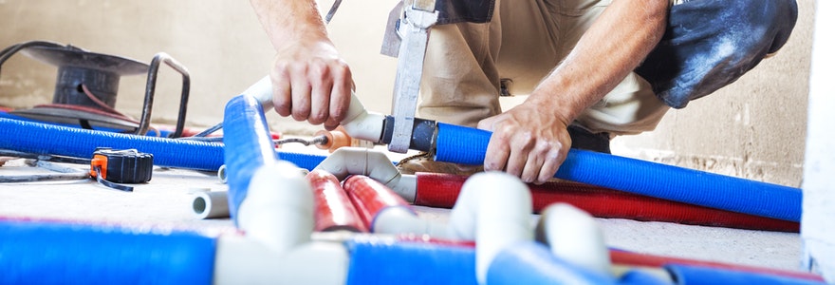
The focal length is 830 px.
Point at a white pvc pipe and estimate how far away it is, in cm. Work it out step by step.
Location: (351, 121)
Endpoints: (247, 88), (381, 128)
Size in the image = sqrt((381 - 247)^2 + (128 - 88)^2) = 140 px
Actual size ≈ 14.8 cm
Distance = focal length * actual size / size in the image = 830 * 14.8 / 140 = 87.7 cm
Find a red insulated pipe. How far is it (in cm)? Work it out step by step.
Location: (603, 203)
Endpoints: (417, 183), (799, 226)
Size in the image = sqrt((799 - 417)^2 + (226 - 183)^2) = 384 px
Actual size ≈ 43.4 cm
Distance = focal length * actual size / size in the image = 830 * 43.4 / 384 = 93.8 cm
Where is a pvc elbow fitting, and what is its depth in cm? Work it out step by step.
Location: (369, 169)
Endpoints: (327, 156), (416, 185)
Size in the image = sqrt((416 - 327)^2 + (185 - 156)^2) = 94 px
Actual size ≈ 10.4 cm
Distance = focal length * actual size / size in the image = 830 * 10.4 / 94 = 91.8 cm
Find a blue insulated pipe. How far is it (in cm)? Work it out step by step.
Location: (640, 177)
Endpoints: (436, 142), (800, 205)
Size in the image = sqrt((800 - 436)^2 + (205 - 142)^2) = 369 px
Actual size ≈ 40.4 cm
Distance = focal length * actual size / size in the image = 830 * 40.4 / 369 = 90.9 cm
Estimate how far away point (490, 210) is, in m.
0.502
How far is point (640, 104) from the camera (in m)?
1.176
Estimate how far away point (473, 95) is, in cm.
121.3
